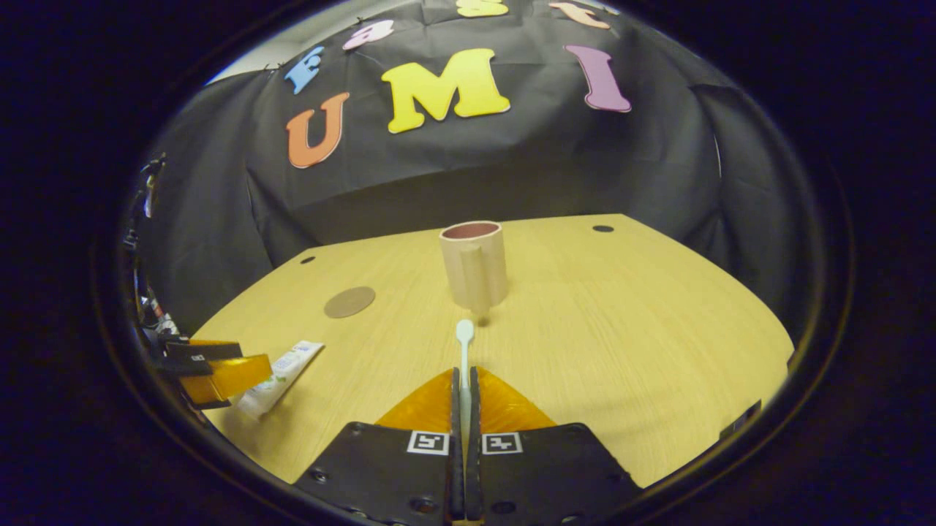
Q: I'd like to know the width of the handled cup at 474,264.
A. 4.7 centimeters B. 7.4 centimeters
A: B
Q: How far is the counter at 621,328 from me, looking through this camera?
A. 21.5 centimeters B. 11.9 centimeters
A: A
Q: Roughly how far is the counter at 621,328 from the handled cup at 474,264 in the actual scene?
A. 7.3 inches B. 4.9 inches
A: A
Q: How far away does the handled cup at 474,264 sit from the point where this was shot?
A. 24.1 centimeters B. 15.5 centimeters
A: A
